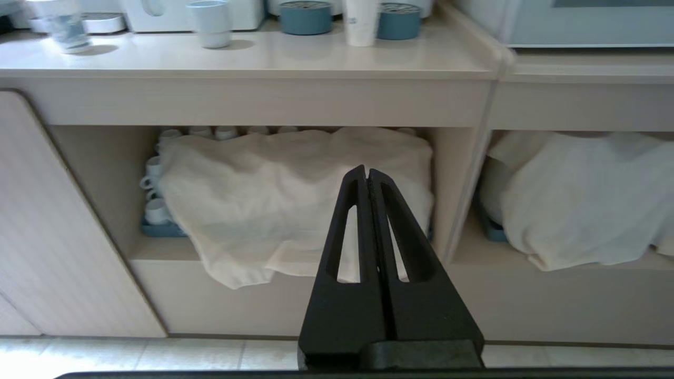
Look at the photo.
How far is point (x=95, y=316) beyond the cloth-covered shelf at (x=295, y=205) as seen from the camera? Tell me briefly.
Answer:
17.4 cm more distance.
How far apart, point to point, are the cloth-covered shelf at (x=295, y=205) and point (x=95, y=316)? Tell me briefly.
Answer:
Looks like 74.7 cm.
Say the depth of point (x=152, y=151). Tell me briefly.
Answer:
It's about 99.2 cm away.
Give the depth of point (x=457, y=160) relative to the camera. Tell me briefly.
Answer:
Close to 72.6 cm.
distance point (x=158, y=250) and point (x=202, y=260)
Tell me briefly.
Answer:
approx 14.0 cm
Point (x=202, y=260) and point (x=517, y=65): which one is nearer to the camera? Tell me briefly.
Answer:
It looks like point (x=517, y=65) is nearer.
